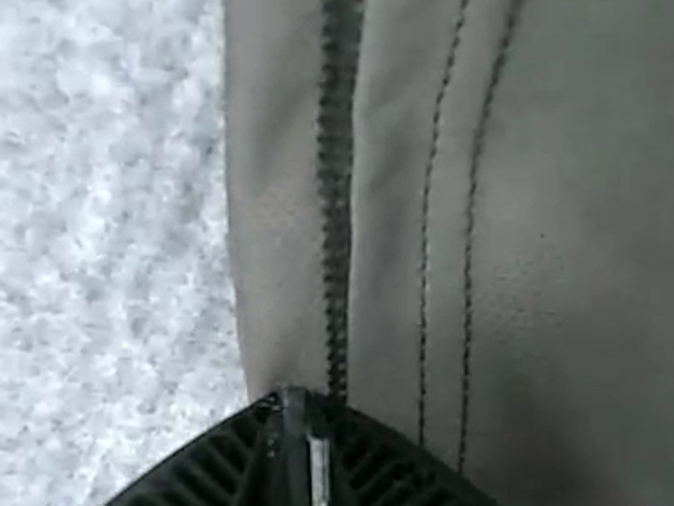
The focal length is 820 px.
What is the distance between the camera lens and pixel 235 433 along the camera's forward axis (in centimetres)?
11.2

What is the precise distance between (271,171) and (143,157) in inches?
0.72

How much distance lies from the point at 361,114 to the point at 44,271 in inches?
2.00

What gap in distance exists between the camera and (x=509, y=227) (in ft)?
0.37

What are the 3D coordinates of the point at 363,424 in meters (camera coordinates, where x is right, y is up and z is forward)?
(0.004, -0.024, 0.113)

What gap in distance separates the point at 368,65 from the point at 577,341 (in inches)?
1.91

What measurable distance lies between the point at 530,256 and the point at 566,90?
23 mm

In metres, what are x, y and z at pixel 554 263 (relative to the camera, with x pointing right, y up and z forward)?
(0.030, -0.002, 0.114)

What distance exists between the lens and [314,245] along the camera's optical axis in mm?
113

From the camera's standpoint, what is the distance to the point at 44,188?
0.12 meters

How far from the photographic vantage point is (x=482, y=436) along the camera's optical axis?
12.1 centimetres

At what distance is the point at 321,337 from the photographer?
0.383ft

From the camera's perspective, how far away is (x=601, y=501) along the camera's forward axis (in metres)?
0.12

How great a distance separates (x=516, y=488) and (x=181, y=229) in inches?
2.50

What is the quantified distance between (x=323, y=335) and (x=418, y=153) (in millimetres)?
29

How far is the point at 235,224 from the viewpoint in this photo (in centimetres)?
11.4

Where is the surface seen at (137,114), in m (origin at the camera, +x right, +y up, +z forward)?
(-0.027, 0.019, 0.113)

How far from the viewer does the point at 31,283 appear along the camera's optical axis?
0.390 ft
